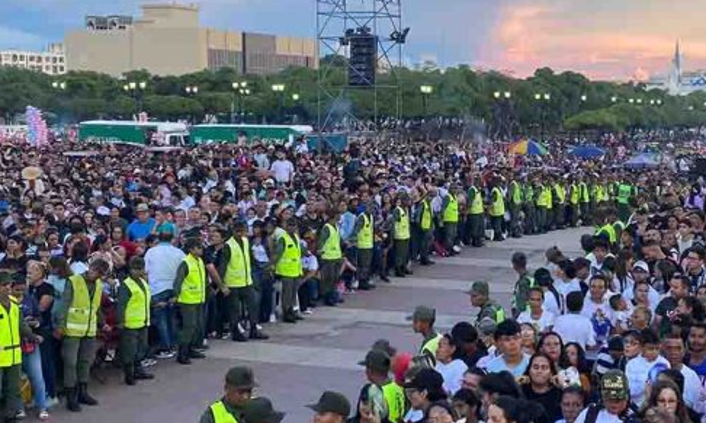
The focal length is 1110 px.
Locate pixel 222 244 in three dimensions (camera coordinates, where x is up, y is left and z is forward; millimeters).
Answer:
(-449, 1702, 14959)

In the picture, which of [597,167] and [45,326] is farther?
[597,167]

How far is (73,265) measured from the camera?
12.5m

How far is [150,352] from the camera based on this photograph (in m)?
13.9

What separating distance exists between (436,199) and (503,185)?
4060mm

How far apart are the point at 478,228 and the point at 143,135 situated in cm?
3587

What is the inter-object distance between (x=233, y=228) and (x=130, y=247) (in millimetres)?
1417

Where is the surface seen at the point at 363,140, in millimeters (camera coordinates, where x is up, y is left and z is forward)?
(3865, -646, 60738)

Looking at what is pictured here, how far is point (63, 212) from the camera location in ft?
62.2

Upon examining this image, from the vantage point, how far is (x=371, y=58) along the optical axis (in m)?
49.7

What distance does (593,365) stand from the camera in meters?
8.95

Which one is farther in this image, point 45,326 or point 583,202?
point 583,202

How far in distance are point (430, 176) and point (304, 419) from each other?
1569 cm

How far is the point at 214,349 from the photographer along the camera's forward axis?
48.8ft

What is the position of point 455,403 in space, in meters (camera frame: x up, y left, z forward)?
(-1.21, -0.65, 6.93)

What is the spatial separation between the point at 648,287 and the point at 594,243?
7.20 feet

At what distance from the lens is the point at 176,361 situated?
46.4 feet

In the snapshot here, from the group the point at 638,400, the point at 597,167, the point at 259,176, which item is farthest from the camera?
the point at 597,167

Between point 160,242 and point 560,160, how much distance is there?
30985 millimetres

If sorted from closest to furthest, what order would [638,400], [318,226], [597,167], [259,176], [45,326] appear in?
[638,400] → [45,326] → [318,226] → [259,176] → [597,167]

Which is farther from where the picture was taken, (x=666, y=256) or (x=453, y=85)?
(x=453, y=85)

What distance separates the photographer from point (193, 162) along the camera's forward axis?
3082 cm

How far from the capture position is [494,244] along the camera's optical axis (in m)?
25.7
